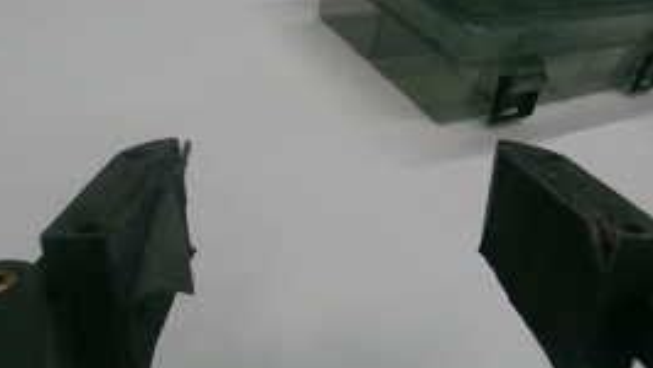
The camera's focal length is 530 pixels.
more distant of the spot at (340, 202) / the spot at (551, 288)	spot at (340, 202)
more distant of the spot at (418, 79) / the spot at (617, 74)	spot at (617, 74)
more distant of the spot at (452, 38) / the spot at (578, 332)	spot at (452, 38)
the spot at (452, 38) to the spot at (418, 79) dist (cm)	3.4
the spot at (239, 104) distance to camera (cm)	25.1
